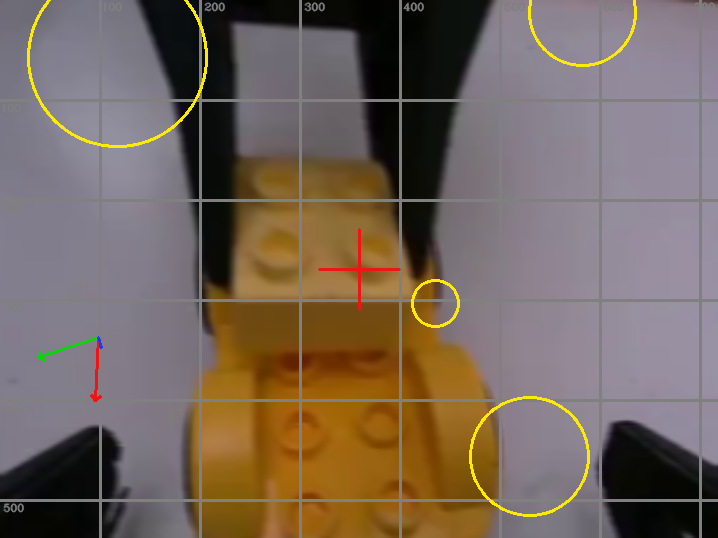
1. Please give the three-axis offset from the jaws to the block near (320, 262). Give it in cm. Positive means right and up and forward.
-0.8, 3.3, 1.4
